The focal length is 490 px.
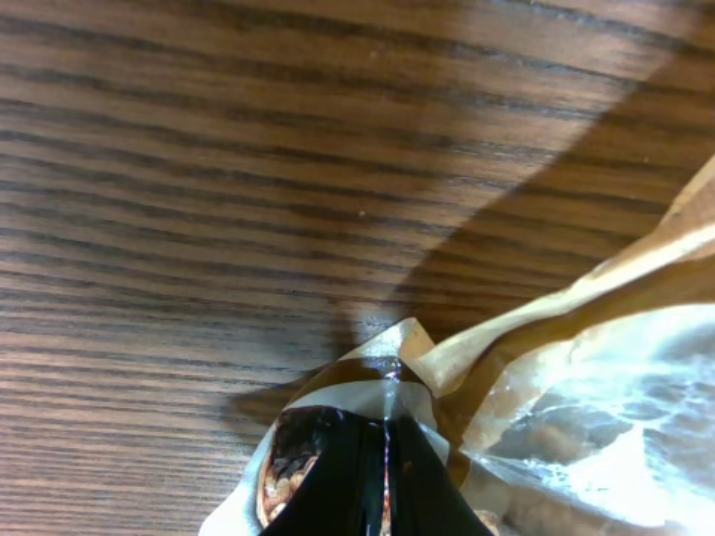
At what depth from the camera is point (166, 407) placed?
9.3 cm

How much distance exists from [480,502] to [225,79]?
3.62 inches

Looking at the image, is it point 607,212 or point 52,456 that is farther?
point 52,456

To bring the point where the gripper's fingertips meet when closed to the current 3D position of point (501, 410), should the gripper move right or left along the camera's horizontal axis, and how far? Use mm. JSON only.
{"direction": "right", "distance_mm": 23}

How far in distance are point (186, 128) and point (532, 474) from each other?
90mm

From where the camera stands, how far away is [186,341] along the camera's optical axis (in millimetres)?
84

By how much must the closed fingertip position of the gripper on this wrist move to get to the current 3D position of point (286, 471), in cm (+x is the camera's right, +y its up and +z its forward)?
(-1.8, -0.7, 0.3)

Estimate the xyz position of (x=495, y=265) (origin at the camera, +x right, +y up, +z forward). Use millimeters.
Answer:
(21, 0, 74)

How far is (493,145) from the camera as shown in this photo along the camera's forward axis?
6.4 centimetres

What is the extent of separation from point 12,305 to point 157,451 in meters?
0.040

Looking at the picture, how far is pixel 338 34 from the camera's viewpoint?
0.190 feet

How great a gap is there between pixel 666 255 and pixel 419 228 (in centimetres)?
3.9

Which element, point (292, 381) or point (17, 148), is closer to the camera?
point (17, 148)

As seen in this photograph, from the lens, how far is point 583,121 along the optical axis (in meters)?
0.062

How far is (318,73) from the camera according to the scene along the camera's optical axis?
0.198 feet

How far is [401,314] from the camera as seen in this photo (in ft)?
0.263

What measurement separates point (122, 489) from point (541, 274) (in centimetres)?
9.8

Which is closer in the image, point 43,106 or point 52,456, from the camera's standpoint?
point 43,106

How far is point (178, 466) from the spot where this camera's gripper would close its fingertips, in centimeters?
4.2

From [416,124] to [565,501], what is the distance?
8.7 centimetres

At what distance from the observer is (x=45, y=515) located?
0.113m

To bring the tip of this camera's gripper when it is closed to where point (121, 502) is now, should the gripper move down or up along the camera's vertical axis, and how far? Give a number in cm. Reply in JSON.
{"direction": "down", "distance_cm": 1.8}

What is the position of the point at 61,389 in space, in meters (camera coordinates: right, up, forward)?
(-0.054, -0.022, 0.091)

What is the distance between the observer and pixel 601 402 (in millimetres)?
87

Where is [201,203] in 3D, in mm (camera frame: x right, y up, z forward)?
(-22, 9, 70)
